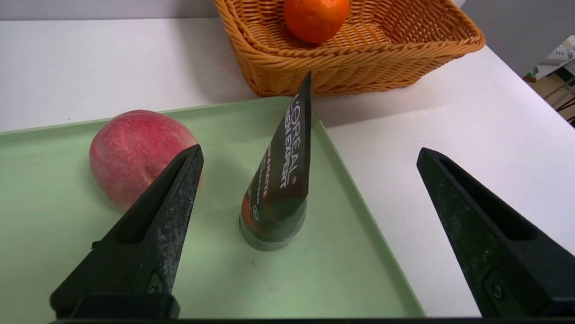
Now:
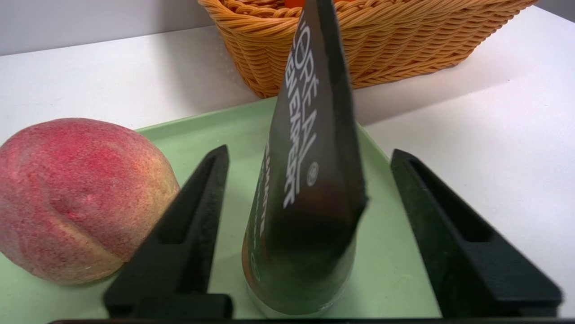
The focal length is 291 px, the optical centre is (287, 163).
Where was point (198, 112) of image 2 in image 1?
[209, 100]
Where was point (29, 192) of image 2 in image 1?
[134, 159]
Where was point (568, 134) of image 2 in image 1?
[464, 153]
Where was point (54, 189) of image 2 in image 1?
[149, 159]
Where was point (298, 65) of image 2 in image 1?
[292, 122]
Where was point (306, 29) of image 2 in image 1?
[300, 108]
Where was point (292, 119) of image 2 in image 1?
[286, 148]
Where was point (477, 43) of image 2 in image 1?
[421, 75]
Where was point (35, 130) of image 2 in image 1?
[132, 121]
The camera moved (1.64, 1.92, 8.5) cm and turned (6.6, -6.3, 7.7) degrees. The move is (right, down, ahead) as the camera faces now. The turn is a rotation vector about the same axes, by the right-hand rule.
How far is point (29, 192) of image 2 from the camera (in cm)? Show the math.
Match in image 1: (134, 159)
Lens distortion: small
Without the rotation = (134, 159) rotated by (-6.6, 6.3, -7.7) degrees = (175, 210)
Parallax in x = 175 - 29 = 146 px
Pixels from centre = 175 - 287 = -112 px
Depth = (focal length · move right - pixels from centre · move ahead) / parallax = (291 · 1.64 - (-112) · 8.5) / 146 = (477.24 - (-952)) / 146 = 1429.24 / 146 = 9.8 cm
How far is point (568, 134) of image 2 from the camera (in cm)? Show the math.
Match in image 1: (464, 153)
Lens distortion: small
Without the rotation = (464, 153) rotated by (-6.6, 6.3, -7.7) degrees = (510, 159)
Parallax in x = 510 - 568 = -58 px
Pixels from centre = 510 - 287 = 223 px
Depth = (focal length · move right - pixels from centre · move ahead) / parallax = (291 · 1.64 - 223 · 8.5) / (-58) = (477.24 - 1895.5) / (-58) = -1418.26 / (-58) = 24.5 cm
